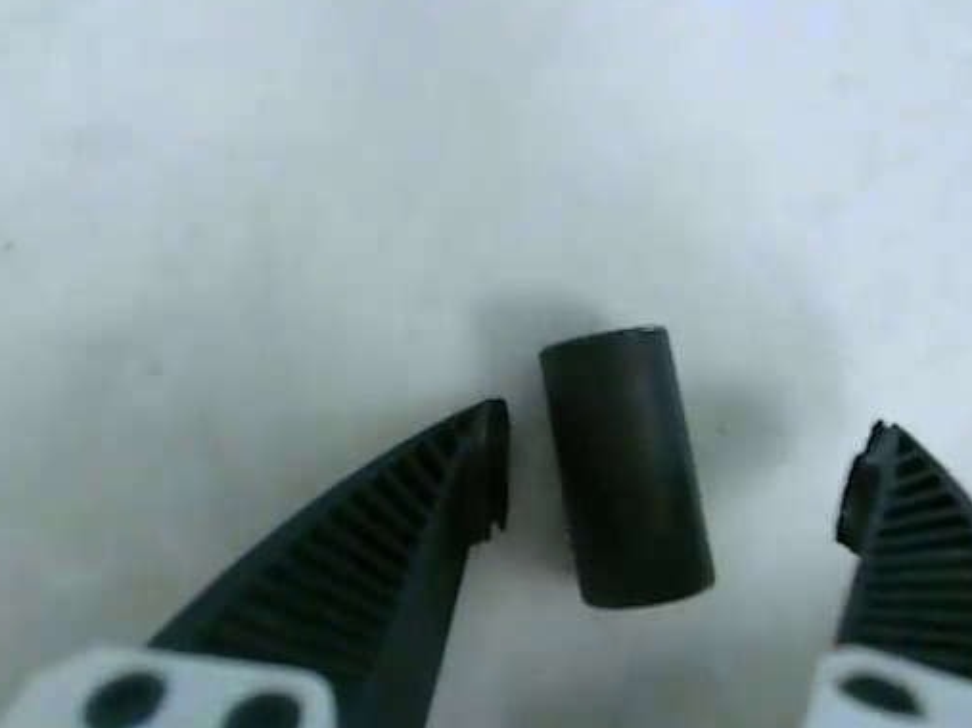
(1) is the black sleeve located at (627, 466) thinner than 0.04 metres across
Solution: yes
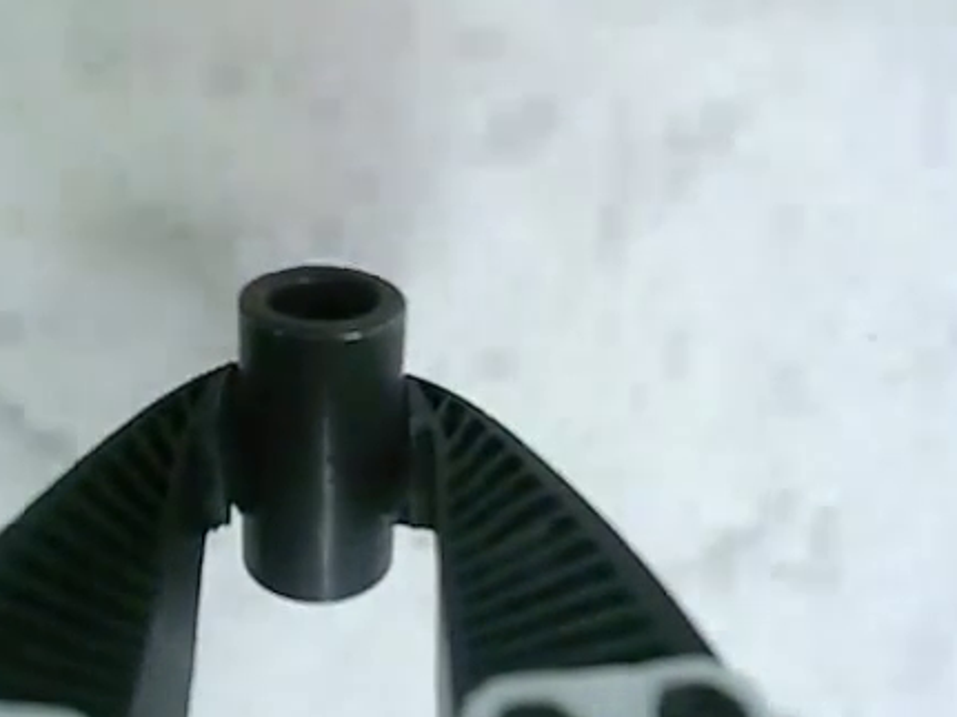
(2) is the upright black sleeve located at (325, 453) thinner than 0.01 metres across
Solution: no
